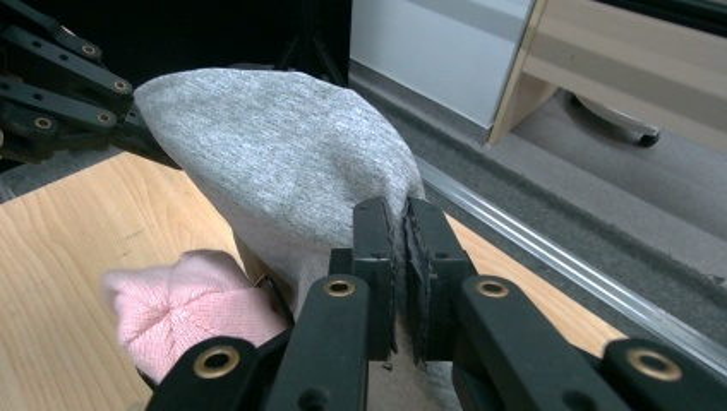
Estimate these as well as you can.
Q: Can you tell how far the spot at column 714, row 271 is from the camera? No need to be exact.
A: 4 ft
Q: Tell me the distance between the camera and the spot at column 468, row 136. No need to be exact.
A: 5 ft
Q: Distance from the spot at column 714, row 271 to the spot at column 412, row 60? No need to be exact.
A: 4 ft
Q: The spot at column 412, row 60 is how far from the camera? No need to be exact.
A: 5 ft
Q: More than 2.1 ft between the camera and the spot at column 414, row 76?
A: yes
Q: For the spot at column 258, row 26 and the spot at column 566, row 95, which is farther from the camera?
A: the spot at column 566, row 95
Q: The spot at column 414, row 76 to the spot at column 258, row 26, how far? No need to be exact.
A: 2 ft
